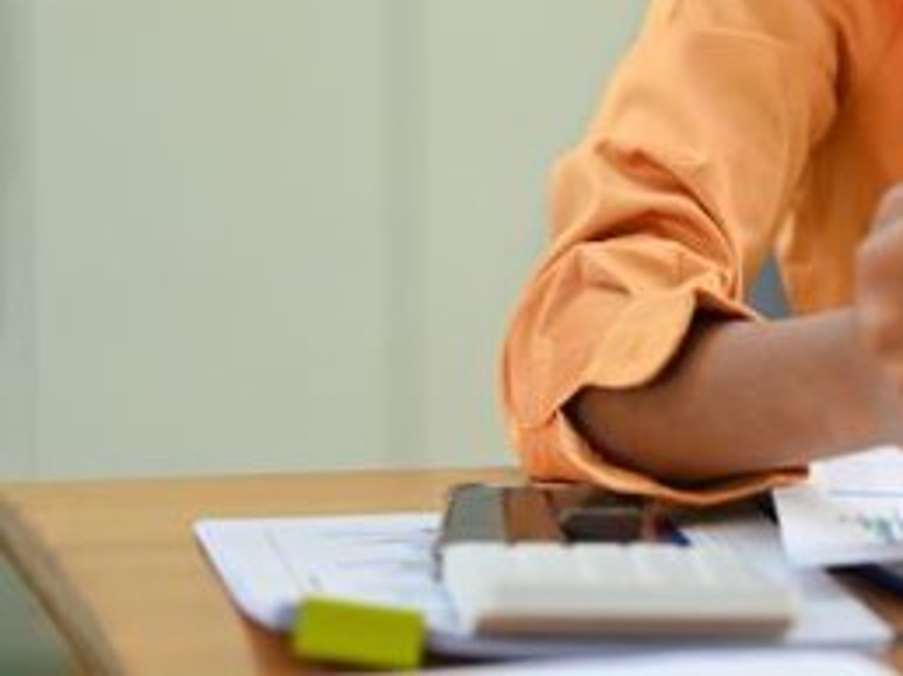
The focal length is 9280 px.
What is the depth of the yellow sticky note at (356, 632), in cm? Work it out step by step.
Edge pixels: (288, 627), (426, 642)
Real size ≈ 4.1 cm
Apparent size = √((426 - 288)² + (642 - 627)²) = 139 px
Depth = focal length · real size / apparent size = 9280 · 4.1 / 139 = 273.7 cm
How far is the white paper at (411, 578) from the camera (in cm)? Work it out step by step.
Edge pixels: (216, 573), (868, 609)
Real size ≈ 20.0 cm
Apparent size = √((868 - 216)² + (609 - 573)²) = 653 px
Depth = focal length · real size / apparent size = 9280 · 20.0 / 653 = 284.2 cm
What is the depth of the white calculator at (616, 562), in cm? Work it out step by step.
Edge pixels: (437, 573), (787, 580)
Real size ≈ 10.5 cm
Apparent size = √((787 - 437)² + (580 - 573)²) = 350 px
Depth = focal length · real size / apparent size = 9280 · 10.5 / 350 = 278.4 cm
